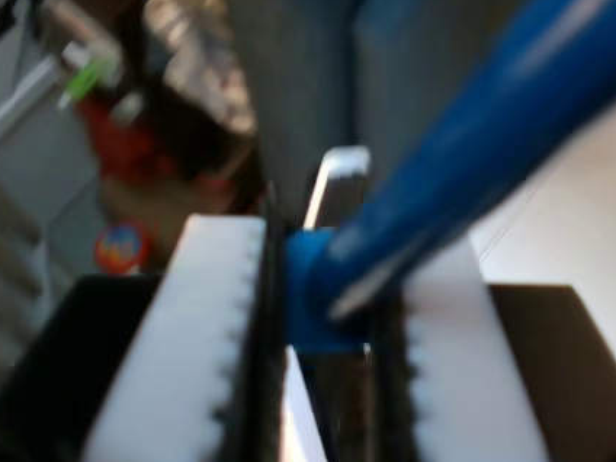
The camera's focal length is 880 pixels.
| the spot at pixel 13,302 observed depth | 392.2 centimeters |
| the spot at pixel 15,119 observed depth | 377.4 centimeters |
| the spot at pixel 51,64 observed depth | 355.7 centimeters |
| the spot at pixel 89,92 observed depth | 327.0 centimeters |
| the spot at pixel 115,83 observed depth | 313.7 centimeters |
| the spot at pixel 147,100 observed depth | 318.5 centimeters |
